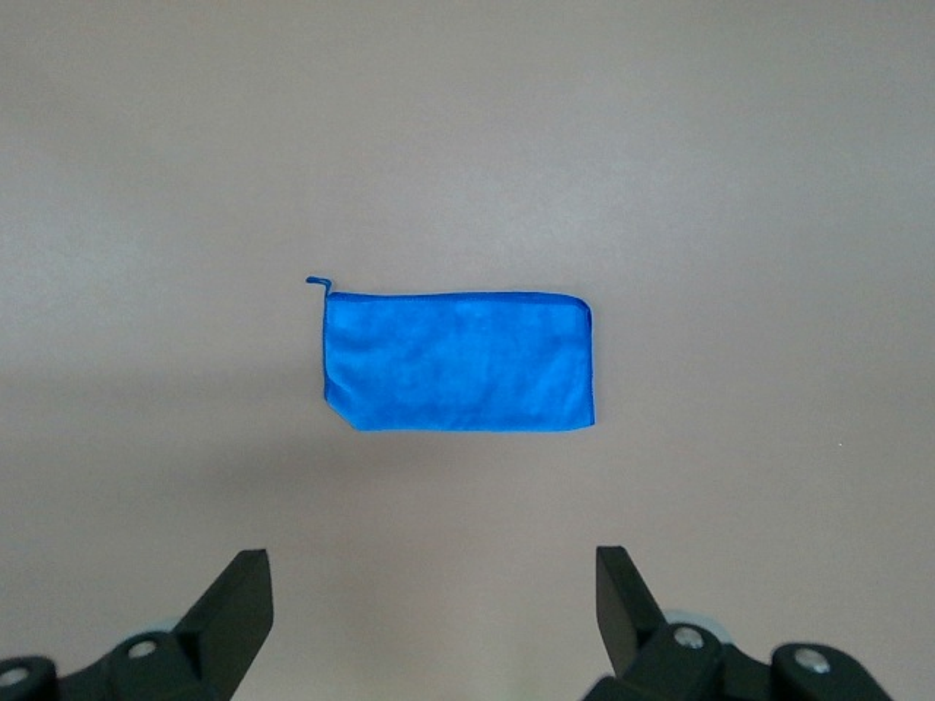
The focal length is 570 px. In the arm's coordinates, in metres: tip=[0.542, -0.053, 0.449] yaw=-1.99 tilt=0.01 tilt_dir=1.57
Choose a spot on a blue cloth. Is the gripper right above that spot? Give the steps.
Blue cloth: pixel (459, 361)
Where the gripper would land: (459, 360)
Error right in the image ≈ 0.000 m
Error up in the image ≈ -0.001 m
Image right, in the arm's axes = (cos(yaw), sin(yaw)) = (cos(-1.99), sin(-1.99)) = (-0.407, -0.913)
Image up, in the arm's axes = (-sin(yaw), cos(yaw)) = (0.913, -0.407)
Move = error right × image right + error up × image up = 0.000 × (-0.407, -0.913) + (-0.001) × (0.913, -0.407) = (-0.001, 0.000) m
Goal = tip + move = (0.542, -0.053) + (-0.001, 0.000) = (0.541, -0.053) m
Distance to move = √((-0.001)² + 0.000²) = 0.001 m
Lined up (within 0.02 m)? 0.001 < 0.02, so yes
